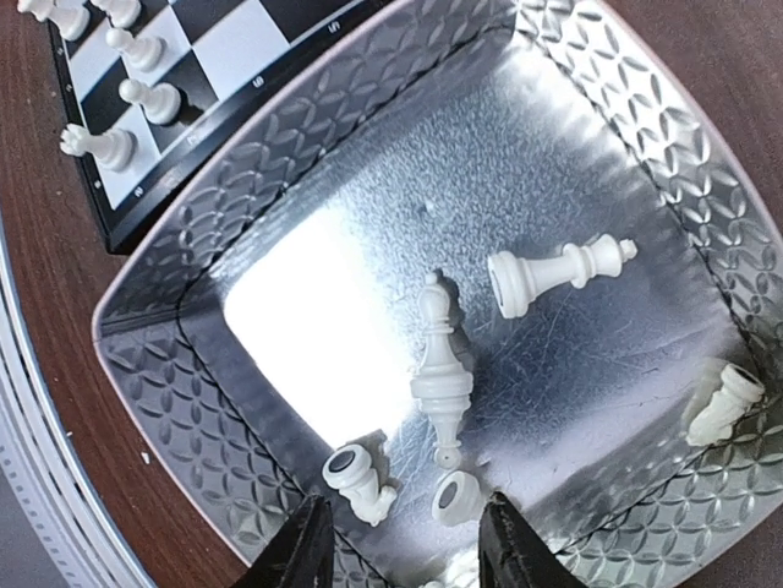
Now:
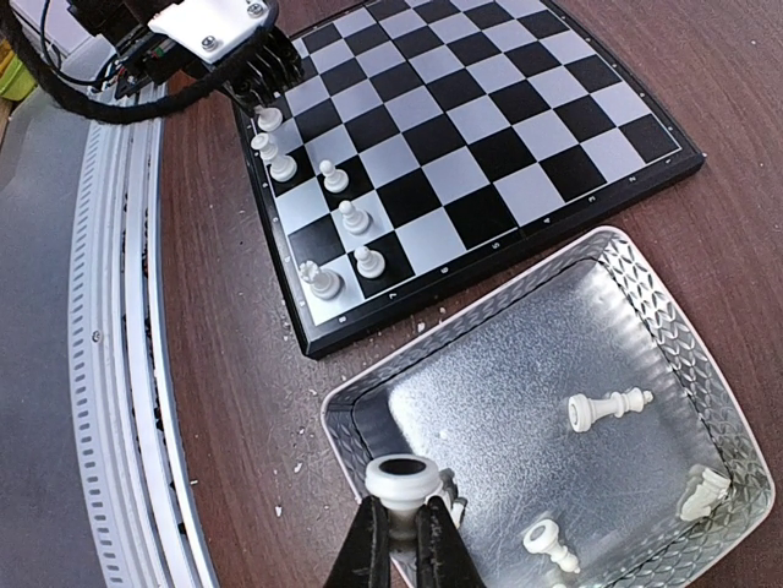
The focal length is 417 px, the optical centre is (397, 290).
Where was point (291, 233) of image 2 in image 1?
[84, 99]
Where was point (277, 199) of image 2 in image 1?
[70, 62]
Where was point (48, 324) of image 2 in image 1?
out of view
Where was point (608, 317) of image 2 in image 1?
[545, 118]
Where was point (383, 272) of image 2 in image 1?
[179, 110]
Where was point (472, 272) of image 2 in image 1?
hidden
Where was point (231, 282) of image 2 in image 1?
[50, 182]
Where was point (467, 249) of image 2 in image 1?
[291, 42]
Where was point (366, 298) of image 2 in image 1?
[162, 152]
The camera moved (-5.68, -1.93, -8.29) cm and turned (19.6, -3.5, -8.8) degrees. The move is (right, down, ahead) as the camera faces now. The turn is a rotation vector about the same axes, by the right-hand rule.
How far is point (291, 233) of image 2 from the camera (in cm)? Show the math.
Match in image 1: (84, 99)
Lens distortion: too large to triangulate
Depth ≈ 25.6 cm
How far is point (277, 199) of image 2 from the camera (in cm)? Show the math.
Match in image 1: (70, 62)
Lens distortion: too large to triangulate
Depth ≈ 26.6 cm
